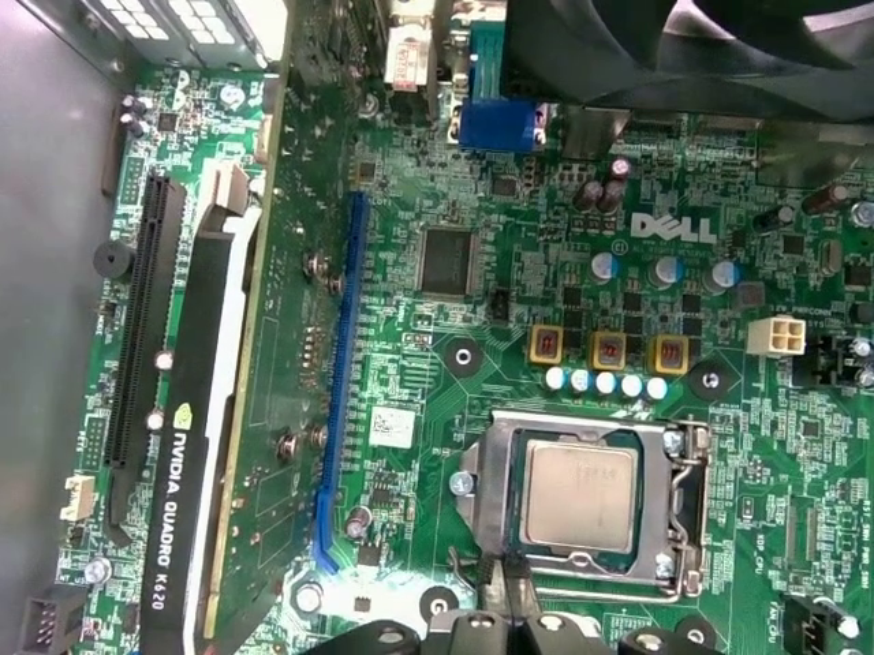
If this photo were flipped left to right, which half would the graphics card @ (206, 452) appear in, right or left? Right
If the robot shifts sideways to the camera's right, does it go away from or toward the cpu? Toward
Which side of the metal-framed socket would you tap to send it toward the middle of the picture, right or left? Right
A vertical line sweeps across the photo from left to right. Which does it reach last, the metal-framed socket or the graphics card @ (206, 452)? The metal-framed socket
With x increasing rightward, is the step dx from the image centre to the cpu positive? Yes
